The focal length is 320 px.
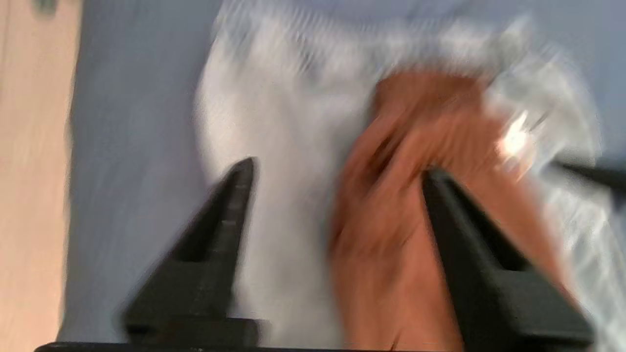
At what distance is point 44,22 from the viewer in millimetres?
201

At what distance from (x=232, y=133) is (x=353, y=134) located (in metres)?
0.084

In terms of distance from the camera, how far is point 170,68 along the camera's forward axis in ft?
0.715

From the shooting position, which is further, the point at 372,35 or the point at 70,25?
the point at 372,35

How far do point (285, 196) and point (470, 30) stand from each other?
0.246 m

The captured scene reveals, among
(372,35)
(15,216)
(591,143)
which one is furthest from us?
(591,143)

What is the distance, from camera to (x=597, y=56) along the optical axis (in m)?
0.380

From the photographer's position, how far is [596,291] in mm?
357

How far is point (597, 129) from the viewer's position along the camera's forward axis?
0.378 m

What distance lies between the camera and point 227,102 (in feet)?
0.672

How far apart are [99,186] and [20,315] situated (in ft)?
0.302

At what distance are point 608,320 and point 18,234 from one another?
555 millimetres

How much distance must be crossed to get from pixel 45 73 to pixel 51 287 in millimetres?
137

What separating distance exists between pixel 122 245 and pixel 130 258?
0.033 ft

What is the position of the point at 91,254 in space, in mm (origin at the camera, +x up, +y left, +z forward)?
(-49, 145, 207)

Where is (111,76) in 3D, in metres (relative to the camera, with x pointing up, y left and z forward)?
(0.069, 0.134, 0.210)

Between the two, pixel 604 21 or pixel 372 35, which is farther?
pixel 604 21

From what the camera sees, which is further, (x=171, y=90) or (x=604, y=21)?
(x=604, y=21)

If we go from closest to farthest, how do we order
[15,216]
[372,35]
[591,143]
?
[15,216] → [372,35] → [591,143]

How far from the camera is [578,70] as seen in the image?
0.367 metres

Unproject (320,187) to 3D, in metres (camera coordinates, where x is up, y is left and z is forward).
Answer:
(-0.005, -0.005, 0.230)

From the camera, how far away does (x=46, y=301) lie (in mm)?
202

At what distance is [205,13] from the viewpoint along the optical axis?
22.3cm
